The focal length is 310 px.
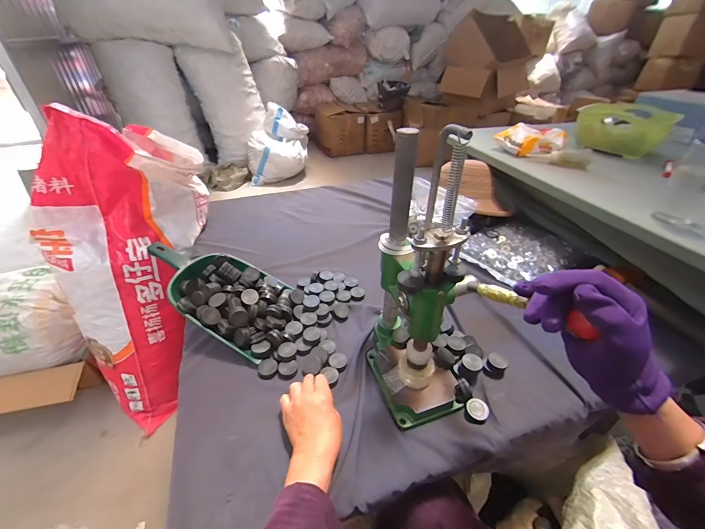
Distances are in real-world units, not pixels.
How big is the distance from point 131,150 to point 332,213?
54.7 centimetres

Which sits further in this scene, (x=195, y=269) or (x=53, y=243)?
(x=53, y=243)

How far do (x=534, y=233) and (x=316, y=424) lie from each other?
2.517ft

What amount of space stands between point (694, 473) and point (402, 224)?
380 mm

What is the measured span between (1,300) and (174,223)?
24.71 inches

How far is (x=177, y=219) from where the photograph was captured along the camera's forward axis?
0.858m

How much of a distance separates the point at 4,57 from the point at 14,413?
1634 mm

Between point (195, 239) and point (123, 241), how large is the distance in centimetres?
16.7

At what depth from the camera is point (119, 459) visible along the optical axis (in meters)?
0.901

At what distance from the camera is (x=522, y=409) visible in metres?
0.499

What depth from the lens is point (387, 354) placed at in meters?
0.546

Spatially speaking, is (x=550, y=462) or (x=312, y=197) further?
(x=312, y=197)

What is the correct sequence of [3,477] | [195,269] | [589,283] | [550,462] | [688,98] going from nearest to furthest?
[589,283] < [195,269] < [550,462] < [3,477] < [688,98]

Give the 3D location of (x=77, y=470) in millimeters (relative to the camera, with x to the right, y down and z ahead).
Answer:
(-777, 583, 887)

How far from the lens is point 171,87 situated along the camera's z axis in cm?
232.5

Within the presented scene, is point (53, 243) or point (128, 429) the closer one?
point (53, 243)

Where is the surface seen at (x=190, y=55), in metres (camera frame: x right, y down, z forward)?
(-1.173, -1.512, 2.272)

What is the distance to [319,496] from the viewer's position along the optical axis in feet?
1.201

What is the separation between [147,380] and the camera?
934mm

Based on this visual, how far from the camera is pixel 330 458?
40.3cm

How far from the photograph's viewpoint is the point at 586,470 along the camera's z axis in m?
0.607

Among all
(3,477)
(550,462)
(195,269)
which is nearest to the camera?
(195,269)

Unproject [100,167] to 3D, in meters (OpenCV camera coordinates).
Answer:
(-0.558, -0.215, 0.695)
